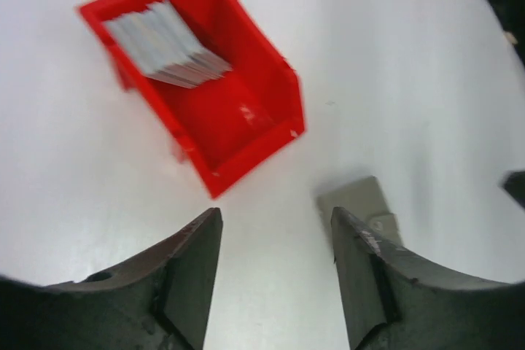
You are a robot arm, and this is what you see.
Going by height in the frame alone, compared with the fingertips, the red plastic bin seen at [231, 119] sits higher.
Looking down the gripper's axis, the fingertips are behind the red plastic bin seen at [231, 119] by 17.7 centimeters.
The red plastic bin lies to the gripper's left.
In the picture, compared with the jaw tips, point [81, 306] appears lower.
